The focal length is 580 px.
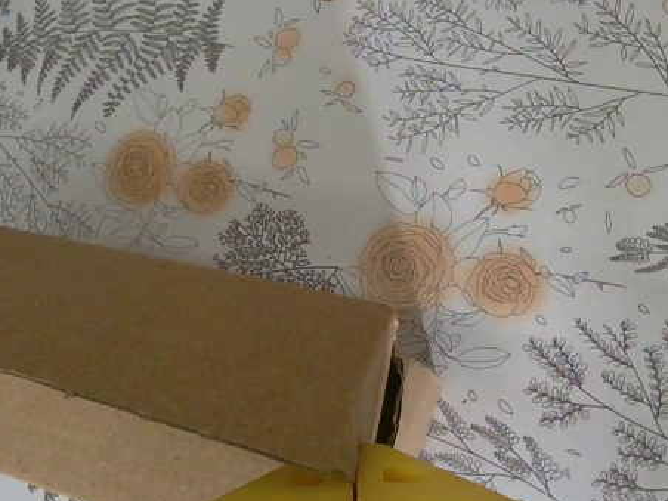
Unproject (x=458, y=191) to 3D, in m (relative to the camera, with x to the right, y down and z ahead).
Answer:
(0.053, -0.025, 0.245)

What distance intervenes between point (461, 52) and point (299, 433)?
214mm

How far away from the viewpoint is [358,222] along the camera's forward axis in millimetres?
255

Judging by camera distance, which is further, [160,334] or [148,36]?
[148,36]

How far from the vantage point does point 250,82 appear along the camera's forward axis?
0.29m

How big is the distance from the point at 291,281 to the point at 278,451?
17.8 centimetres

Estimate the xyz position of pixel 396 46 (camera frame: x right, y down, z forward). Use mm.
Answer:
(29, -94, 265)

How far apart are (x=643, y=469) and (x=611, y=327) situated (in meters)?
0.05

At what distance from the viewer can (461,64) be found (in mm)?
255

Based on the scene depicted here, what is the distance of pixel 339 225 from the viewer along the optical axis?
0.26m

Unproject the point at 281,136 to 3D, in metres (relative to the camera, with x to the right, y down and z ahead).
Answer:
(-0.025, -0.054, 0.275)

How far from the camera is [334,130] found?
26.7 cm

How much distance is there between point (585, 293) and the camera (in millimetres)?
222

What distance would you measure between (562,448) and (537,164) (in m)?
0.11

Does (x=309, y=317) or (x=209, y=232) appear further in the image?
(x=209, y=232)

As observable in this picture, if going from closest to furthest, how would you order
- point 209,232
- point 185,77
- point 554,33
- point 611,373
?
point 611,373, point 554,33, point 209,232, point 185,77

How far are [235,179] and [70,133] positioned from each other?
10.6 cm

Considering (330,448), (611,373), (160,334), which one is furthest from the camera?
(611,373)

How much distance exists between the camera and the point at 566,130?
23.6 cm

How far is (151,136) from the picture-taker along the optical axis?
0.30 metres

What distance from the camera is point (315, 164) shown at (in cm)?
26.7

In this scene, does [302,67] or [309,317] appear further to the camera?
[302,67]

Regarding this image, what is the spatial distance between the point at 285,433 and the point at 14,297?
0.226ft
